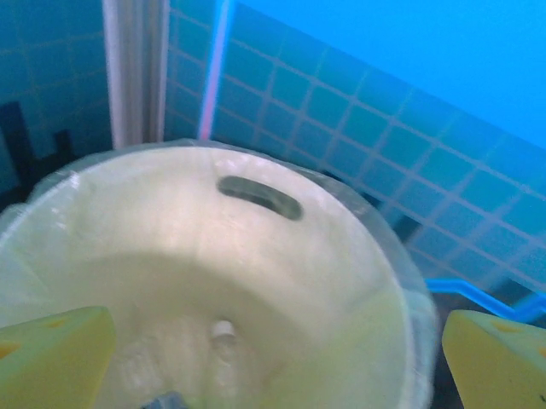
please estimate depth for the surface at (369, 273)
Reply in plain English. It's 26 cm away.
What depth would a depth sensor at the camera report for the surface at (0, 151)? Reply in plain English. The surface at (0, 151) sits about 28 cm away.
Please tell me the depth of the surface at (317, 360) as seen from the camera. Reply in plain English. Around 32 cm.
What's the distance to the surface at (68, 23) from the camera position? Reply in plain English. Looks like 27 cm.
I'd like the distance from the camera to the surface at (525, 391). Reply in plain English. 6 cm, roughly.
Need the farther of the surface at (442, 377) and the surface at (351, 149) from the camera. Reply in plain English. The surface at (442, 377) is farther.
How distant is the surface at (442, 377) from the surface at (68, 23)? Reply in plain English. The distance is about 55 cm.
